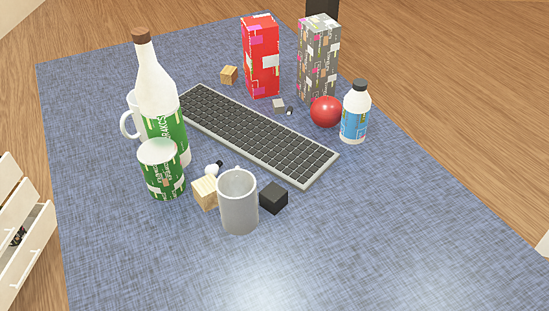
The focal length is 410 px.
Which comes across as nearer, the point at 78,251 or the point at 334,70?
the point at 78,251

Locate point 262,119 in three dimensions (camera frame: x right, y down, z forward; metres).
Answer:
(-0.028, -0.084, 0.960)

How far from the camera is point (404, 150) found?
90.2 cm

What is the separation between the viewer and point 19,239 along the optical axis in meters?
1.651

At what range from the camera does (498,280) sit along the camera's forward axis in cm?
67.8

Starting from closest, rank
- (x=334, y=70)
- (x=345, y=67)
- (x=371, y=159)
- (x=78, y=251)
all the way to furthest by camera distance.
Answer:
1. (x=78, y=251)
2. (x=371, y=159)
3. (x=334, y=70)
4. (x=345, y=67)

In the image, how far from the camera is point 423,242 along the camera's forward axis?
0.733 metres

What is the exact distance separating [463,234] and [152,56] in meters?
0.635

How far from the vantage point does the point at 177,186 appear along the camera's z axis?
79.5cm

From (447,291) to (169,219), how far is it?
501 mm

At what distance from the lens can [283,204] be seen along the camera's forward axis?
787 mm

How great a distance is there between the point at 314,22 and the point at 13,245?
1514 mm

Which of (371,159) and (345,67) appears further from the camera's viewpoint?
(345,67)

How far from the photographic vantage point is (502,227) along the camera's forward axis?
2.472 feet

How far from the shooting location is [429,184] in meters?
0.831

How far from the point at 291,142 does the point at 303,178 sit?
10.8 centimetres

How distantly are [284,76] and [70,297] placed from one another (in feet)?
2.384

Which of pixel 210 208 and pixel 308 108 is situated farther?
pixel 308 108

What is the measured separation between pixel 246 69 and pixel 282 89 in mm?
112

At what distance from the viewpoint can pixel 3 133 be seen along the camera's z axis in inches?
94.54

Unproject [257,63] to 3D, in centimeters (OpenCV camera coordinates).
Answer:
(-3.9, -21.8, 97.3)

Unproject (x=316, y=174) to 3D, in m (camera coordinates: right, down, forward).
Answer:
(0.086, 0.039, 0.836)

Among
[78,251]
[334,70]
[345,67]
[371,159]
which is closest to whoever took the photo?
[78,251]
